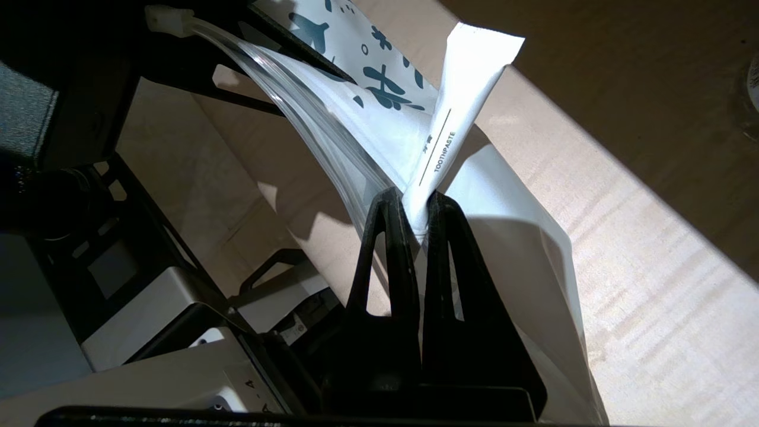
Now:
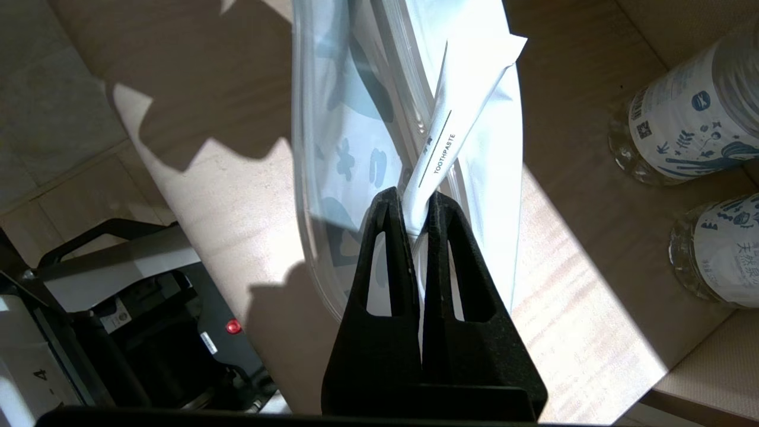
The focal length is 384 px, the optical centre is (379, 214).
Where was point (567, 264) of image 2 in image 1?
[689, 262]
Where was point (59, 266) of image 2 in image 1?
[252, 292]
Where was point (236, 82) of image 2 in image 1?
hidden
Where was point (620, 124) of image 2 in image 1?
[740, 93]
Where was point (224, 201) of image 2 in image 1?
[343, 248]
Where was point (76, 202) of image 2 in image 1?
[255, 238]
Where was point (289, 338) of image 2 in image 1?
hidden
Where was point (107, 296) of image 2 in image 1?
[286, 314]
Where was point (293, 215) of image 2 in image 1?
hidden
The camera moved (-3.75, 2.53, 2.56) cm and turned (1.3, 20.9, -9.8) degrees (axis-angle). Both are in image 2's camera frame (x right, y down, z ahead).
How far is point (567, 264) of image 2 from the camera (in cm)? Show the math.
Match in image 1: (689, 262)
Lens distortion: small
With the camera's turn undone = (689, 262) rotated by (-1.3, -20.9, 9.8) degrees = (495, 294)
Disparity in x = 495 - 567 = -72 px
Pixels from centre = 495 - 379 = 116 px
Depth = (focal length * move right - pixels from centre * move ahead) / disparity = (384 * (-3.75) - 116 * 2.56) / (-72) = (-1440 - 296.96) / (-72) = -1736.96 / (-72) = 24.1 cm
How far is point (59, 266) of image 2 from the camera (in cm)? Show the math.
Match in image 1: (252, 292)
Lens distortion: small
With the camera's turn undone = (252, 292) rotated by (-1.3, -20.9, 9.8) degrees = (49, 278)
Disparity in y = 278 - 266 = 12 px
Pixels from centre = 278 - 214 = 64 px
Depth = (focal length * move down - pixels from centre * move ahead) / disparity = (384 * 2.53 - 64 * 2.56) / 12 = (971.52 - 163.84) / 12 = 807.68 / 12 = 67.3 cm
